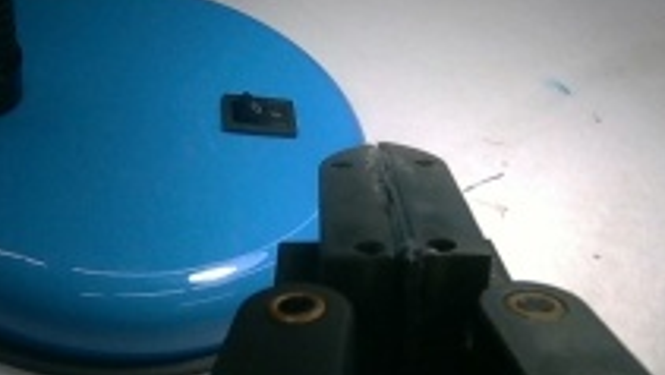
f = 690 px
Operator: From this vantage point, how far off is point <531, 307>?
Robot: 7.8 centimeters.
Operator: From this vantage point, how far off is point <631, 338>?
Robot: 21.2 centimeters.
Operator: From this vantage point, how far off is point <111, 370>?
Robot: 16.0 centimeters.
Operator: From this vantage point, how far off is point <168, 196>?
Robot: 17.4 centimeters.
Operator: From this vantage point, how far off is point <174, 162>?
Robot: 18.3 centimeters.
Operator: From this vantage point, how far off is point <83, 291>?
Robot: 15.2 centimeters.
